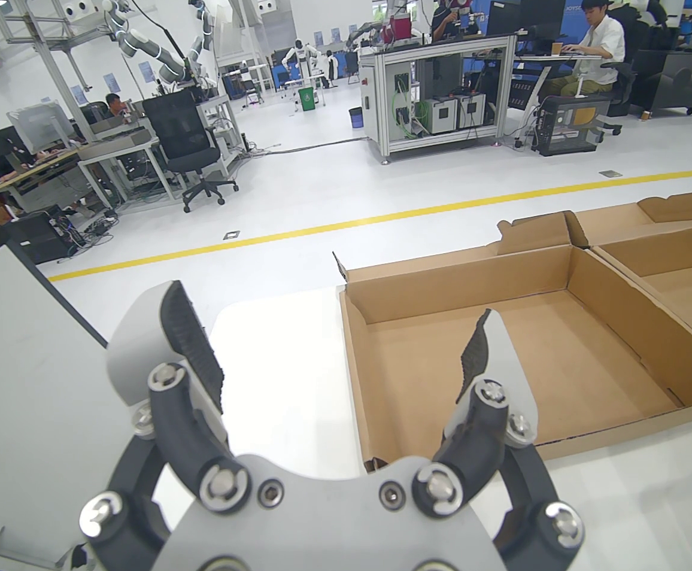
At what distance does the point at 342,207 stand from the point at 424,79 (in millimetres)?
1791

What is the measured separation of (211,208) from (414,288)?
2894 millimetres

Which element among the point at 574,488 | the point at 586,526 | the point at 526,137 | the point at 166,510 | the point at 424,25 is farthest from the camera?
the point at 424,25

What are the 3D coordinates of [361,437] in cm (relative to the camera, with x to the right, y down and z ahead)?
(1.2, 12.1, 22.4)

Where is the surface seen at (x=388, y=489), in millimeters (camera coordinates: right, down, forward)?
(9, 45, 60)

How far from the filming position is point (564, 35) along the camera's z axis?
244.2 cm

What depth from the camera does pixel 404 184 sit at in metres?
2.53

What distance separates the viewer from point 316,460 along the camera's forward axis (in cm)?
28.2

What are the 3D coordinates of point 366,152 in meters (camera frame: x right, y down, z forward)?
(0.235, -1.509, 3.299)

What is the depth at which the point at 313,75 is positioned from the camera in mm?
5880

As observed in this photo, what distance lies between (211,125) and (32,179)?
1.88 m

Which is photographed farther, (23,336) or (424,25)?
(424,25)

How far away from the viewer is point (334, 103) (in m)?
5.35

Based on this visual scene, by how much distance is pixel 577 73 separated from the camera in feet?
8.47

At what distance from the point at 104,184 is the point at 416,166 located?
3710 millimetres

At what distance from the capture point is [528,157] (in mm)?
2602

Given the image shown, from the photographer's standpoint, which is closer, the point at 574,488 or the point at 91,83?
the point at 574,488

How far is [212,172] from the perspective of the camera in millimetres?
3180

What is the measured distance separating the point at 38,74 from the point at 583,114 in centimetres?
609.0

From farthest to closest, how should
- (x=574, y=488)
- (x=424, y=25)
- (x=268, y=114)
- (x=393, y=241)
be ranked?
(x=268, y=114) > (x=424, y=25) > (x=393, y=241) > (x=574, y=488)

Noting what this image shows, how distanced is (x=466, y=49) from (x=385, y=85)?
793mm

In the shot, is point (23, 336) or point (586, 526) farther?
point (23, 336)

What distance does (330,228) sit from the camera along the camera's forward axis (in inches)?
83.72
